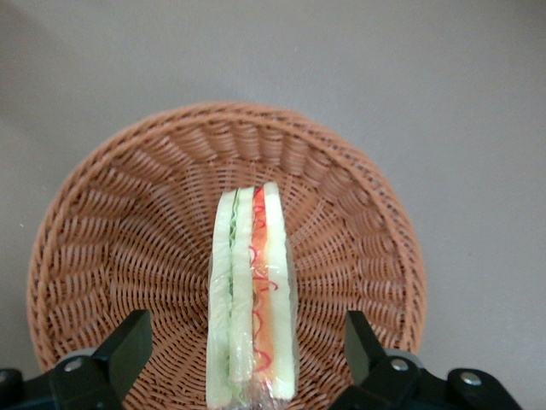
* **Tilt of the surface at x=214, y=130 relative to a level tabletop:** 63 deg
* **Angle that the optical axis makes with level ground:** 87 deg
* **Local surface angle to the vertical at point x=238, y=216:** 45 deg
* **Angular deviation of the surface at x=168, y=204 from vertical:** 88 deg
